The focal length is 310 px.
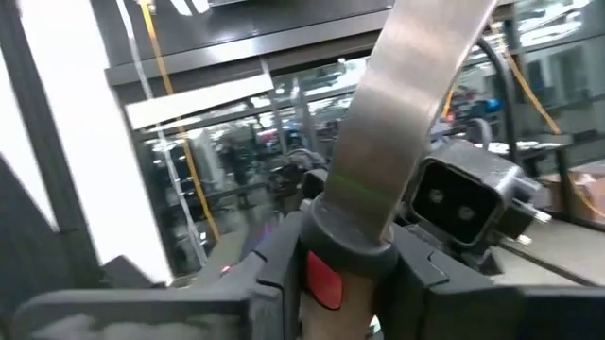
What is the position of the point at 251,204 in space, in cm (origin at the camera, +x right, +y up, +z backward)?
(-68.1, -41.3, -369.7)

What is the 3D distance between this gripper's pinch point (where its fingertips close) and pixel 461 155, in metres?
0.11

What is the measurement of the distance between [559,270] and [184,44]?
12.867 ft

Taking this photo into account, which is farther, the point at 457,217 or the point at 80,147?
the point at 80,147

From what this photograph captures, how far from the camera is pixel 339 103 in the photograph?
3.65 metres

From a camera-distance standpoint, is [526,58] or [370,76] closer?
[370,76]

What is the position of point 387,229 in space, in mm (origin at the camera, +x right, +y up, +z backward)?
(19, -14, -72)

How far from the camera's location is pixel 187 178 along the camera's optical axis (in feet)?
11.87

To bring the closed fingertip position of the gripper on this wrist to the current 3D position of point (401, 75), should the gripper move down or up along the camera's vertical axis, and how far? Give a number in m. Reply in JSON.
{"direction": "up", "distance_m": 0.038}

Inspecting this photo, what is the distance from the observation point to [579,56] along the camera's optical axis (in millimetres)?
3408

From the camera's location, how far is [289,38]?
333.1 centimetres

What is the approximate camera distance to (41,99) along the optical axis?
1.729ft

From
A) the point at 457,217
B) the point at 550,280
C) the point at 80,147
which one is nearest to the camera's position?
the point at 457,217

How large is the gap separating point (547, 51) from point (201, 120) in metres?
4.02

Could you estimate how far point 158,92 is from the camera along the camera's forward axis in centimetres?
346.6

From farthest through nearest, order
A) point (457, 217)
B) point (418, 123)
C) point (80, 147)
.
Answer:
point (80, 147)
point (457, 217)
point (418, 123)

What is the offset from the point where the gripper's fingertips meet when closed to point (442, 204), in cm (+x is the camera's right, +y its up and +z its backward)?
(7.1, -0.2, -7.6)

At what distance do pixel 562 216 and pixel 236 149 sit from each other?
3464 mm

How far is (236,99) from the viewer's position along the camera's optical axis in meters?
3.62

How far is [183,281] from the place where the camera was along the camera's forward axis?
3.50 m

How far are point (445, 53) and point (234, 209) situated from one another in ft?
12.36

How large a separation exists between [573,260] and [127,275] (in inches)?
155.99

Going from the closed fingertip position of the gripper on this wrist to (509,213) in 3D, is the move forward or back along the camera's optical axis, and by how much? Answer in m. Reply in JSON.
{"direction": "forward", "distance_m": 0.057}

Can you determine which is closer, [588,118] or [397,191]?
[397,191]

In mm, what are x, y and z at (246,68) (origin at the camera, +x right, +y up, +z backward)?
(-713, 1167, -3502)

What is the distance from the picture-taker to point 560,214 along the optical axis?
2.95 m
